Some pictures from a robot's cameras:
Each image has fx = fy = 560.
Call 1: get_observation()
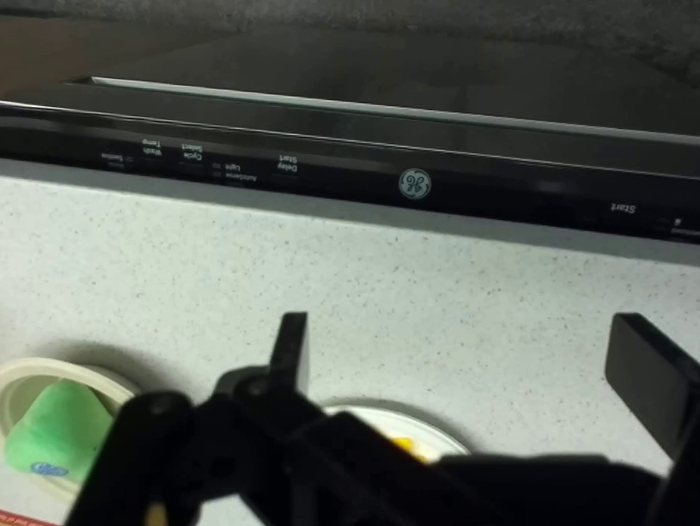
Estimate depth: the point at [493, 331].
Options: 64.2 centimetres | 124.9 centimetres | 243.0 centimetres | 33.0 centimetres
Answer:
33.0 centimetres
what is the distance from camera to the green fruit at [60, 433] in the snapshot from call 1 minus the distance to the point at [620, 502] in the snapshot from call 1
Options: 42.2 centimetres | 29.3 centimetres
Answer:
29.3 centimetres
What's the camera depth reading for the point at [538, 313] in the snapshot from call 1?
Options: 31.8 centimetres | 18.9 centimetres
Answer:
31.8 centimetres
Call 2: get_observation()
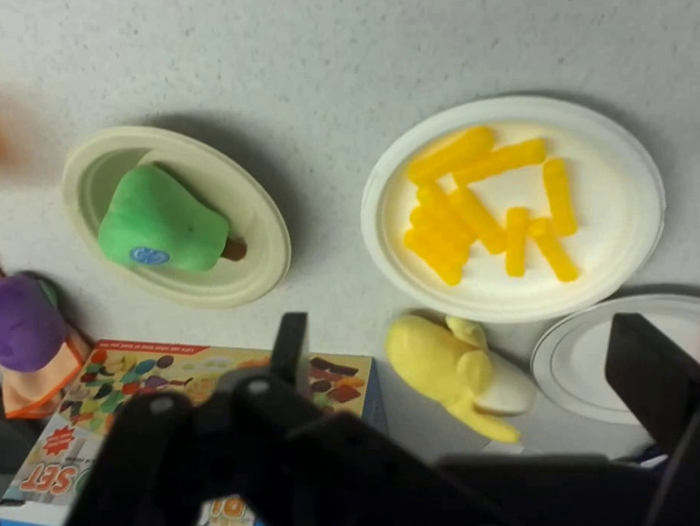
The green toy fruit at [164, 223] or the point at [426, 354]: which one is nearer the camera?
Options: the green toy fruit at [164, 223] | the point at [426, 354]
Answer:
the green toy fruit at [164, 223]
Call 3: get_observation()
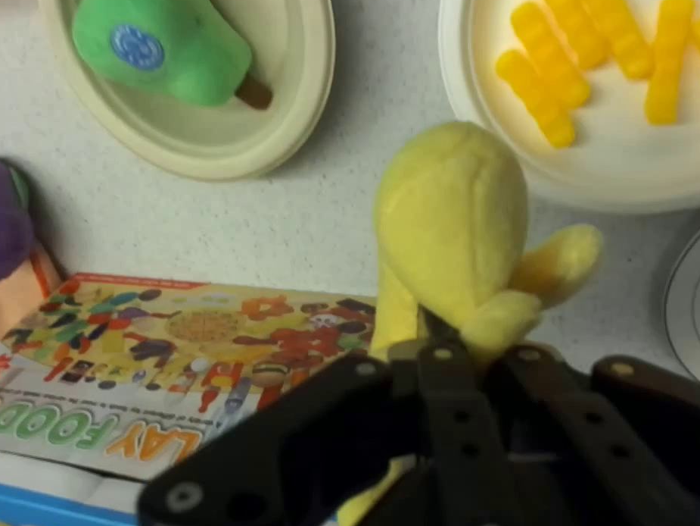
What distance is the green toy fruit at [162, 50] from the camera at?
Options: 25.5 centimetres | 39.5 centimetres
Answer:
25.5 centimetres
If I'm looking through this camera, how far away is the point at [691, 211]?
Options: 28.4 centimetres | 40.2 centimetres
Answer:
28.4 centimetres
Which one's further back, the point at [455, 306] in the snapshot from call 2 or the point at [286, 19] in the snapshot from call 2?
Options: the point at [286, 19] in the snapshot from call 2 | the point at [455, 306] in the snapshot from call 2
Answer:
the point at [455, 306] in the snapshot from call 2
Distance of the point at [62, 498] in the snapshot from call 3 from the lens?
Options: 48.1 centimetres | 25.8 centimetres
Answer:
25.8 centimetres
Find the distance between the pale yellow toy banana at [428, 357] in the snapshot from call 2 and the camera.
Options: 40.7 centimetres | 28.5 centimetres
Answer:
40.7 centimetres
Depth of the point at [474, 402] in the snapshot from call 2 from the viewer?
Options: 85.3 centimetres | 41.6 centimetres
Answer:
41.6 centimetres
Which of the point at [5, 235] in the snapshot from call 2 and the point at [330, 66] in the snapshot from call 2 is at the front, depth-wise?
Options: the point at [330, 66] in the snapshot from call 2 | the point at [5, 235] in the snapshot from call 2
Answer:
the point at [330, 66] in the snapshot from call 2
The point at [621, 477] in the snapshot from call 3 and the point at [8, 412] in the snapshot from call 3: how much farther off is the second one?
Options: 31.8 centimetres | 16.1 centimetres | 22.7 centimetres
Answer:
22.7 centimetres
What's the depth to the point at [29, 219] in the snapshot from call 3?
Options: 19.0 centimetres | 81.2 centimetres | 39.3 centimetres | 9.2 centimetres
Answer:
39.3 centimetres
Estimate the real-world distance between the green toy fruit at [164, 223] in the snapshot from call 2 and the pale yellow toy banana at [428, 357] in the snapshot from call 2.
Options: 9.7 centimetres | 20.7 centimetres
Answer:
20.7 centimetres
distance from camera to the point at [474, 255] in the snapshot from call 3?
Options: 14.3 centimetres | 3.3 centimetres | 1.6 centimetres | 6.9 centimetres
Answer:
14.3 centimetres
